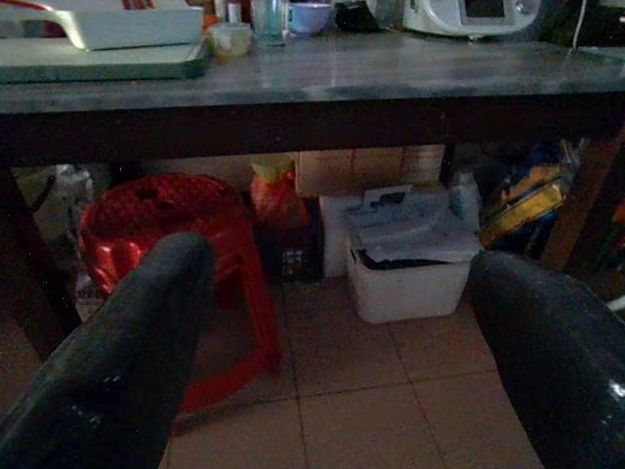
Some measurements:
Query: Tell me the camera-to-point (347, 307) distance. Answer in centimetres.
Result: Approx. 117.2 cm
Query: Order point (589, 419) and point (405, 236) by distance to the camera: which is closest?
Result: Point (589, 419)
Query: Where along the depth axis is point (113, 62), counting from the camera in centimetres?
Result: Approx. 51.6 cm
